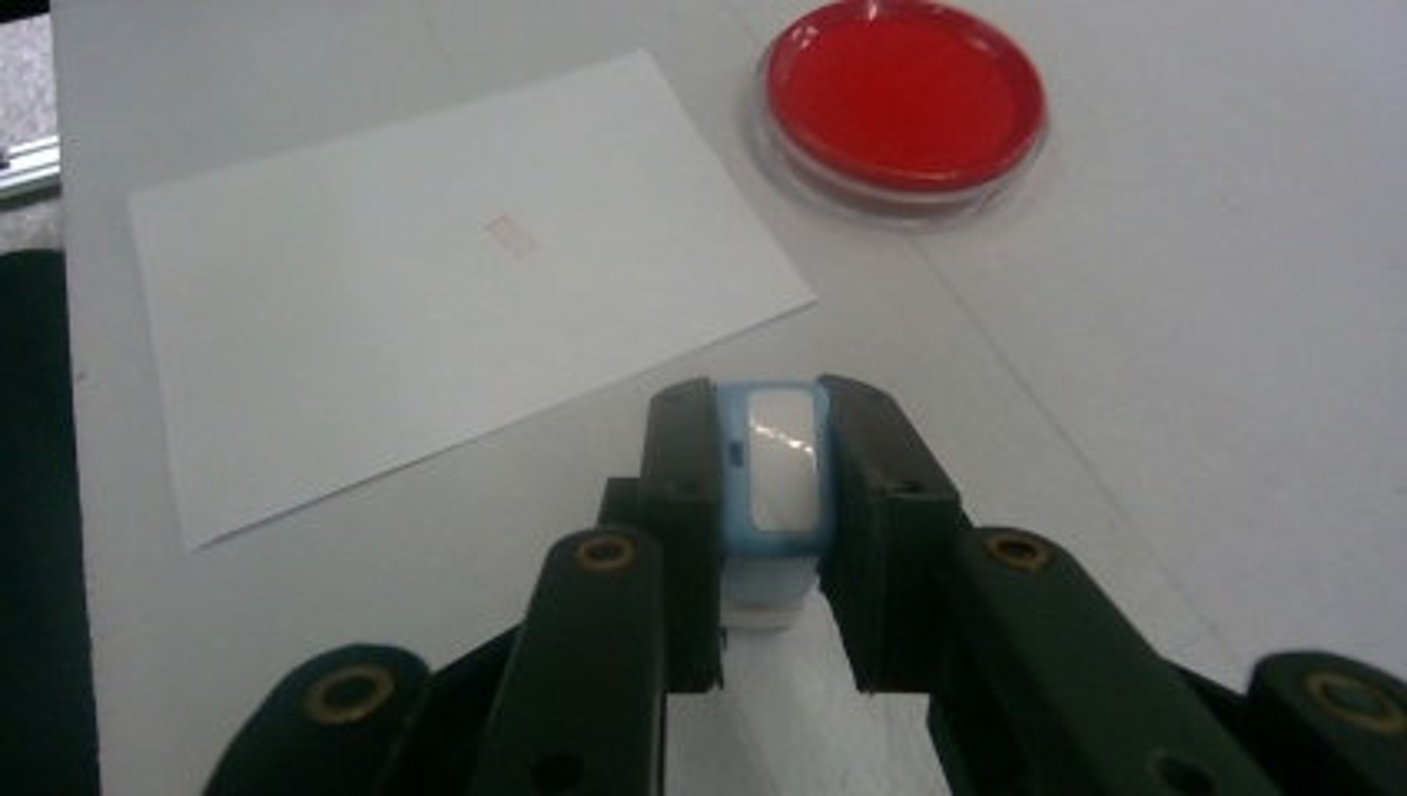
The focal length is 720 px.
Of the small light-blue stamp-like block at pixel (x=771, y=482) and the paper at pixel (x=439, y=266), the shallower in depth is the small light-blue stamp-like block.
A ruler laid along the paper at pixel (x=439, y=266) would read about 6 inches.
The image puts the dish at pixel (x=904, y=104) at a depth of 8 inches.
In this image, the depth of the faint small red rectangle at pixel (x=512, y=237) is roughly 7 inches.
